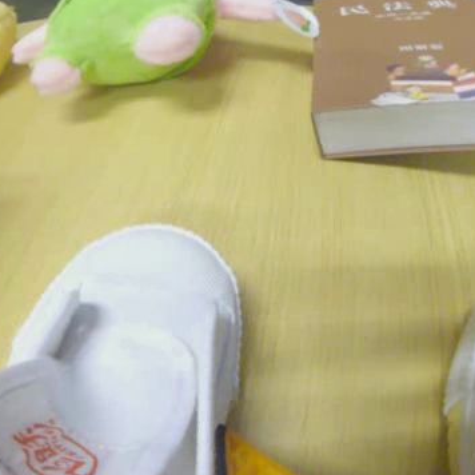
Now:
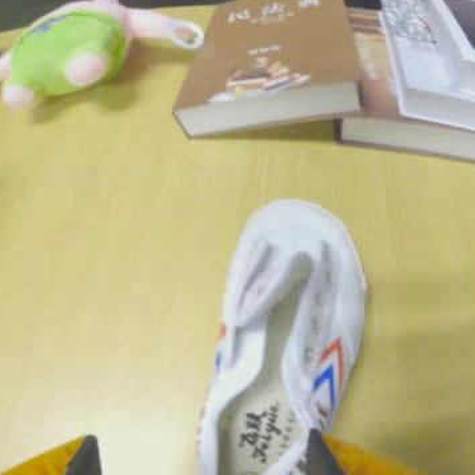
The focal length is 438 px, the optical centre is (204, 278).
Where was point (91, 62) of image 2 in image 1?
[180, 28]
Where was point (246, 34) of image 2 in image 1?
[377, 29]
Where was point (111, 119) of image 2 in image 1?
[190, 122]
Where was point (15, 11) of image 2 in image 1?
[44, 3]
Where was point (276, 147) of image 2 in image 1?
[444, 182]
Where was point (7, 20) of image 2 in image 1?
[33, 14]
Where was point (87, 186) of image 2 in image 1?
[166, 216]
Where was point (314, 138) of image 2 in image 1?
out of view
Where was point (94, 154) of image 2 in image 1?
[172, 167]
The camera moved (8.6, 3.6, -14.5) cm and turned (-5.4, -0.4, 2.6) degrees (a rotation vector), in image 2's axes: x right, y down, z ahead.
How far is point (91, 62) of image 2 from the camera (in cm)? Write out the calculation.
In image 1: (180, 28)
Lens distortion: too large to triangulate
Depth ≈ 36.5 cm
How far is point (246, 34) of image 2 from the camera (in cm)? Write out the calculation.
In image 1: (377, 29)
Lens distortion: too large to triangulate
Depth ≈ 40.2 cm
